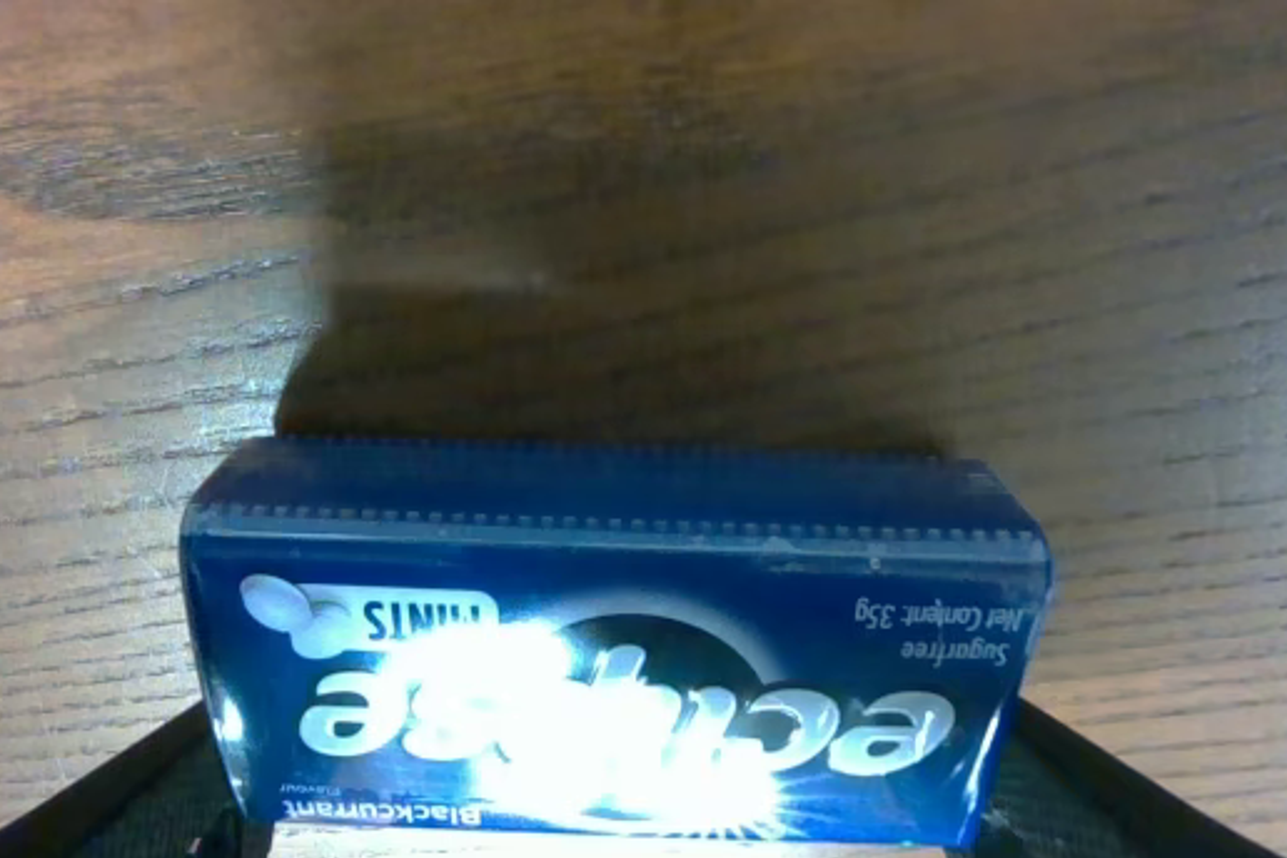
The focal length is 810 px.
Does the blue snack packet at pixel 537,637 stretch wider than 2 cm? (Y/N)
Y
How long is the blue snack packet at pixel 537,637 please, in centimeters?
7.6 cm
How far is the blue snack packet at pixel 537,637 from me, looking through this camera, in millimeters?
73 mm
